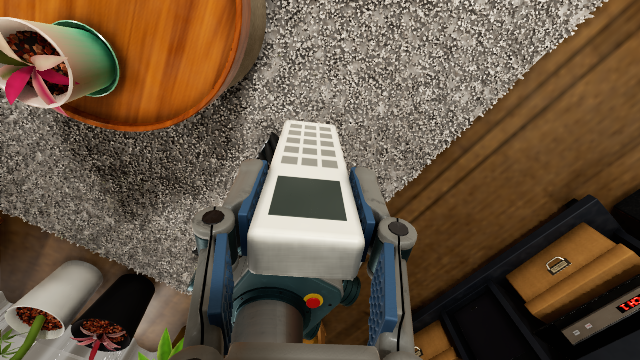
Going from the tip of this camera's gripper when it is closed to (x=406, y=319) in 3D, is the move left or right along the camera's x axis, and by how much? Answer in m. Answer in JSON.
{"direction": "right", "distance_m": 0.032}

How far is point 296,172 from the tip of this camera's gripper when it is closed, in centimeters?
1.4

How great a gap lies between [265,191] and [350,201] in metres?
0.04

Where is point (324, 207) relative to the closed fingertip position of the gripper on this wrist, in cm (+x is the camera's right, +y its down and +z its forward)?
(0.8, 0.3, -2.3)

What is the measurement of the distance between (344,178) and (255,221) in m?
0.06

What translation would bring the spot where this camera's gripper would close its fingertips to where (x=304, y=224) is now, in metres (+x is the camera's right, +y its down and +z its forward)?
(0.001, 0.008, -0.035)

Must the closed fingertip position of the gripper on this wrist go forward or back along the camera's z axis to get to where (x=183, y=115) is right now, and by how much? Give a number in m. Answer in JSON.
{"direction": "forward", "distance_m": 0.364}

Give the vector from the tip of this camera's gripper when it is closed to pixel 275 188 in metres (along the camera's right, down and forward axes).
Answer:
(-0.014, -0.005, -0.014)

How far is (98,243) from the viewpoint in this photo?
1.03 metres

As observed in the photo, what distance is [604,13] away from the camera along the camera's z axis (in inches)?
28.89

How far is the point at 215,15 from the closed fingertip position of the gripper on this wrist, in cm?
45.2

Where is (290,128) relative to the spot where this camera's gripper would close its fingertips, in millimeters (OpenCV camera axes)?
(-16, -48, 66)

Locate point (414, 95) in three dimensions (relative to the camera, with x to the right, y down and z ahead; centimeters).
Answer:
(28.7, -25.7, 81.4)

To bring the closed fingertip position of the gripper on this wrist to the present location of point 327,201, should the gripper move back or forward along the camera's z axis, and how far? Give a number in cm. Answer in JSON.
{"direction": "back", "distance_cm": 1.9}

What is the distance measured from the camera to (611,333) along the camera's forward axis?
2.666 feet

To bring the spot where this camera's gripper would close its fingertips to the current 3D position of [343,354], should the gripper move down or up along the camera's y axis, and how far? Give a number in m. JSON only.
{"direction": "down", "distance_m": 0.028}

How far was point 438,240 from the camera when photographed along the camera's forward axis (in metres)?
1.10

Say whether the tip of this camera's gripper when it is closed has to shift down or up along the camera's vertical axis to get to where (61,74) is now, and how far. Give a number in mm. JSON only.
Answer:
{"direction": "up", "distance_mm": 156}

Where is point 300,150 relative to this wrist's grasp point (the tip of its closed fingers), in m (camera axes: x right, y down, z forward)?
(-0.006, -0.027, 0.030)

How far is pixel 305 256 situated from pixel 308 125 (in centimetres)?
13.7
